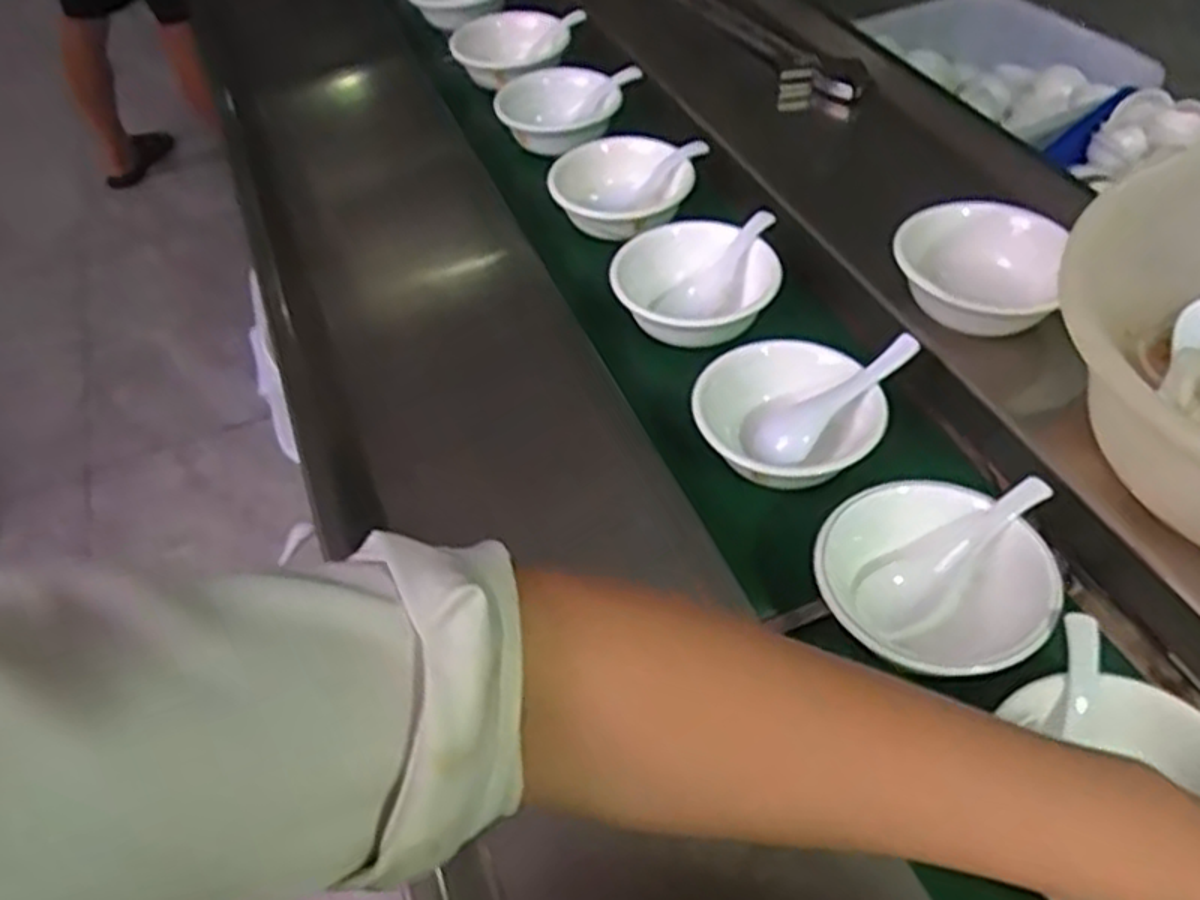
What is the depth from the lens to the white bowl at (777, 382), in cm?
57.4
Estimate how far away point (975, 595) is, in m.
0.460
